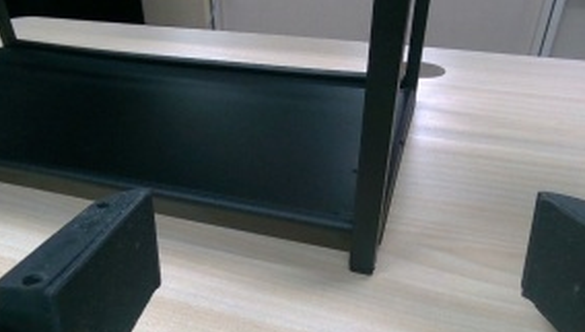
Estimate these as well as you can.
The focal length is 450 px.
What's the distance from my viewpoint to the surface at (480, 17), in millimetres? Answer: 1497 mm
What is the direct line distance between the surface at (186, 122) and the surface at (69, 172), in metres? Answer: 0.105 m
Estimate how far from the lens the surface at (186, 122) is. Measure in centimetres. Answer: 34.2 cm
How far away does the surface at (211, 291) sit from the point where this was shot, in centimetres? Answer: 19.7 cm
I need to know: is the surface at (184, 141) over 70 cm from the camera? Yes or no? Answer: no
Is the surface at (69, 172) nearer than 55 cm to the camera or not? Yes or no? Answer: yes
